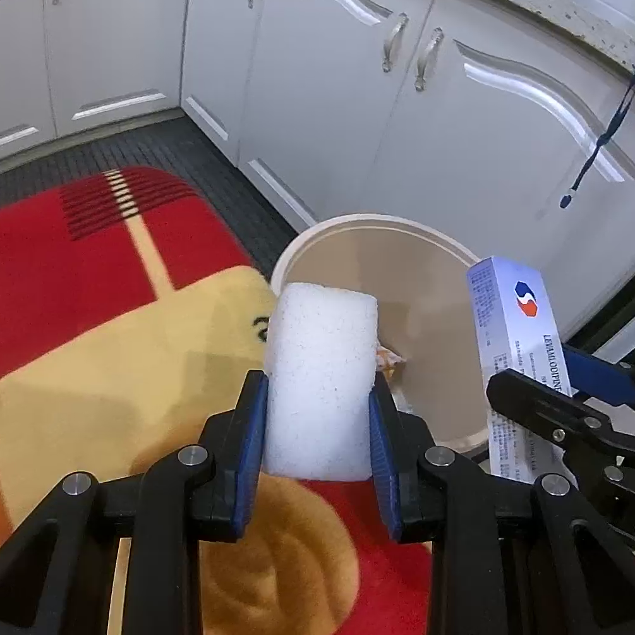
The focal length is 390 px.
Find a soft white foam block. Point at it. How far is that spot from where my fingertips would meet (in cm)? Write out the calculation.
Where the fingertips would meet: at (313, 393), depth ≈ 13.1 cm
Soft white foam block: at (321, 332), depth ≈ 11.1 cm
Forward = object depth - fingertip depth = 11.1 - 13.1 = -2.0 cm
Right of the fingertips ≈ 0.2 cm
Down from the fingertips ≈ -2.3 cm
Straight-line distance = √(forward² + right² + down²) = √((-2.0)² + 0.2² + (-2.3)²) = 3.1 cm
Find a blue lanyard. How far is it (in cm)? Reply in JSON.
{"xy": [623, 107], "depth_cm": 28.4}
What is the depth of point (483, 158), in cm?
49.7
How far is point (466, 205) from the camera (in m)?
0.553
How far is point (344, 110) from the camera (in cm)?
67.2
